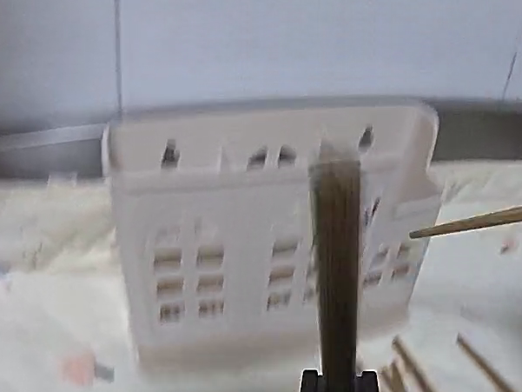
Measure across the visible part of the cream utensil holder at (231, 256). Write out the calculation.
Real span ≈ 15.5 cm
Edge pixels: (267, 107), (286, 358)
Span in the image = √((286 - 267)² + (358 - 107)²) = 252 px
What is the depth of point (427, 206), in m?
0.317
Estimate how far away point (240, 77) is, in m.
0.367
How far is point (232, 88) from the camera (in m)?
0.370
